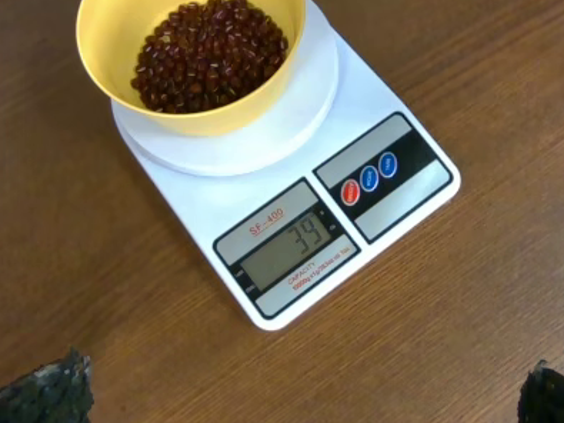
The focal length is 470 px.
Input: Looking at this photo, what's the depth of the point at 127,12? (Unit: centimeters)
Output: About 27.6 cm.
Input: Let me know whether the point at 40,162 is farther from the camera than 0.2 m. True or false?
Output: True.
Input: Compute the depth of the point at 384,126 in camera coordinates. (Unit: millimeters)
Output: Close to 285 mm.
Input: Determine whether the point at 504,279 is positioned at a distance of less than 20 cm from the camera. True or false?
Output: False.
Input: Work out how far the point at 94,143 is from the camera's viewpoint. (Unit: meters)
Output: I'd say 0.325 m.
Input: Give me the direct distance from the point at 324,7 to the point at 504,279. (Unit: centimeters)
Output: Just about 22.9 cm.
